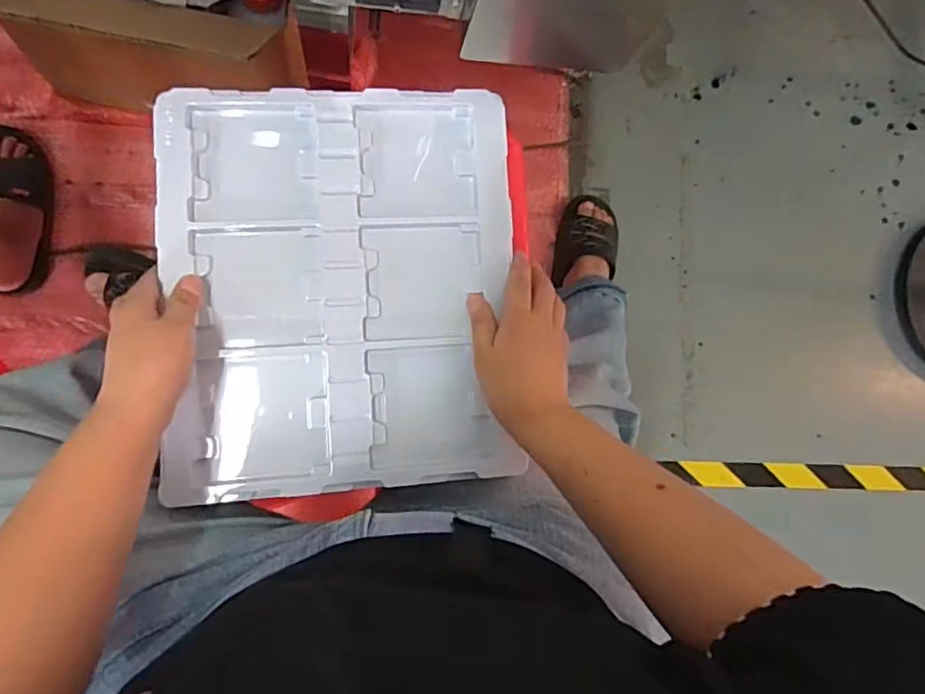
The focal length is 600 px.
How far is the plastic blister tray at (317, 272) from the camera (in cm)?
47.7
